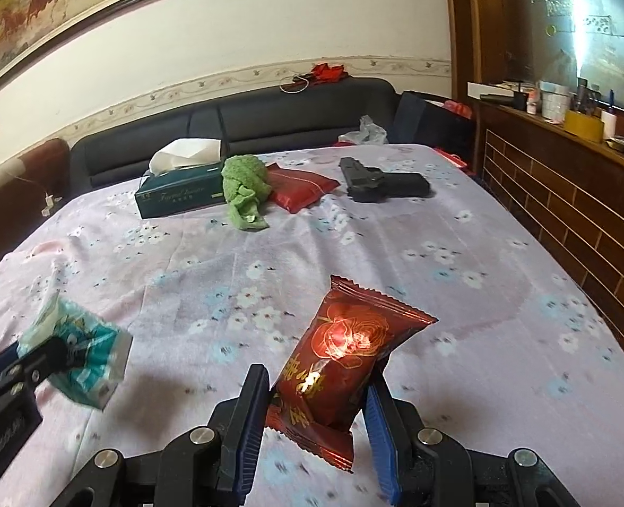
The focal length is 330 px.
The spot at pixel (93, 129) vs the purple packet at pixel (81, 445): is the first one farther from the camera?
No purple packet visible.
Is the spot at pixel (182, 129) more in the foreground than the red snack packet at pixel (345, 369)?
Nope.
